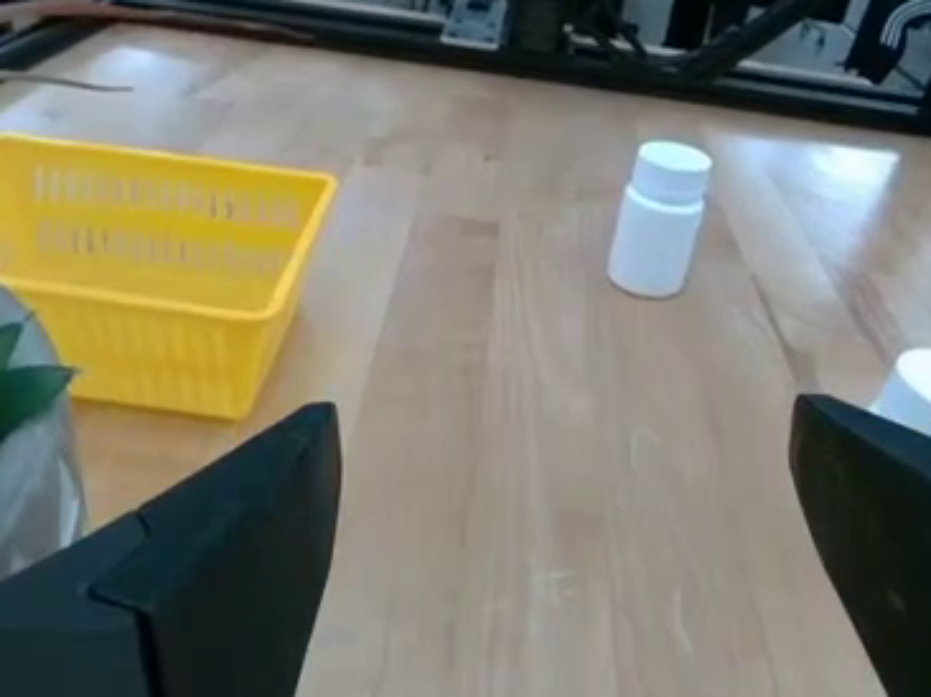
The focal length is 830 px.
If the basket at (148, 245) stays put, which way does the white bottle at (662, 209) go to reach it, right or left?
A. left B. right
A
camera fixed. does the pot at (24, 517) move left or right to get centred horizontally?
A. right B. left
A
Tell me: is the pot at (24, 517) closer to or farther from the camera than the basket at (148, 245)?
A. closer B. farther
A
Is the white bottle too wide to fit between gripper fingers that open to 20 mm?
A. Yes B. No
A
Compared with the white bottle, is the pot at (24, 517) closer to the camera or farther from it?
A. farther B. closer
B
